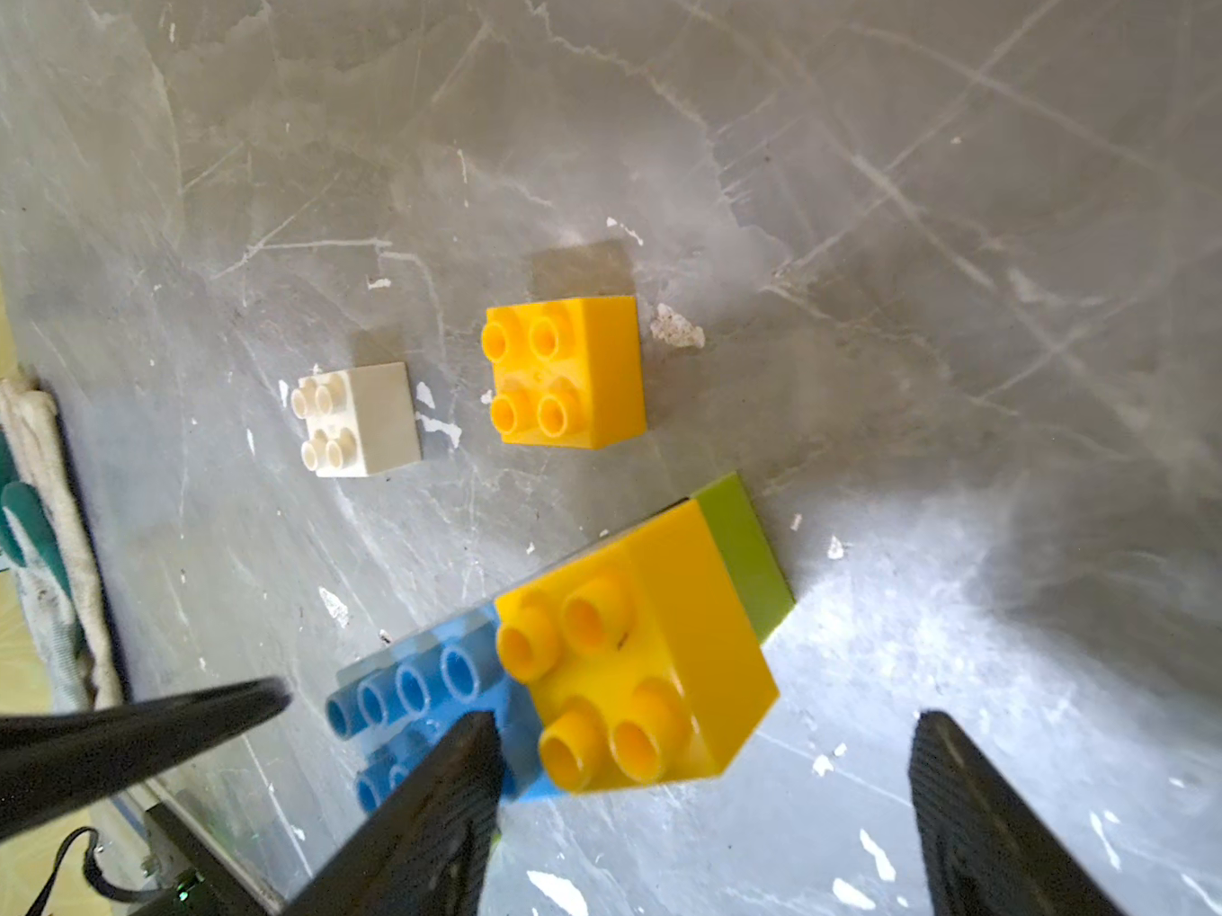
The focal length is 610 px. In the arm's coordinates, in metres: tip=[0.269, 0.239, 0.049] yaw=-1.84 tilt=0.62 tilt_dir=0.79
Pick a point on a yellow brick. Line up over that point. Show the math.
Yellow brick: pixel (626, 636)
Spot straight below the gripper: (702, 744)
Gap right in the image ~ -0.010 m
Gap up in the image ~ 0.017 m
Image right, in the arm's axes = (cos(yaw), sin(yaw)) = (cos(-1.84), sin(-1.84)) = (-0.266, -0.964)
Image up, in the arm's axes = (-sin(yaw), cos(yaw)) = (0.964, -0.266)
Move = gap right * image right + gap up * image up = -0.010 * (-0.266, -0.964) + 0.017 * (0.964, -0.266) = (0.019, 0.005) m
Target = tip + move = (0.269, 0.239) + (0.019, 0.005) = (0.288, 0.244) m
Length of the move = sqrt(0.019**2 + 0.005**2) = 0.01965 m
Lined up before moving (within 0.02 m)? 0.01965 < 0.02, so yes
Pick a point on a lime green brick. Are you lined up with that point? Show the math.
Lime green brick: pixel (727, 510)
Spot straight below the gripper: (702, 744)
Gap right in the image ~ -0.015 m (as if seen from straight overhead; perspective puts the point's pixel right of the landing spot)
Gap up in the image ~ 0.023 m
Image right, in the arm's axes = (cos(yaw), sin(yaw)) = (cos(-1.84), sin(-1.84)) = (-0.266, -0.964)
Image up, in the arm's axes = (-sin(yaw), cos(yaw)) = (0.964, -0.266)
Move = gap right * image right + gap up * image up = -0.015 * (-0.266, -0.964) + 0.023 * (0.964, -0.266) = (0.026, 0.008) m
Target = tip + move = (0.269, 0.239) + (0.026, 0.008) = (0.295, 0.247) m
Length of the move = sqrt(0.026**2 + 0.008**2) = 0.027 m
Lined up (within 0.02 m)? 0.027 >= 0.02, so no
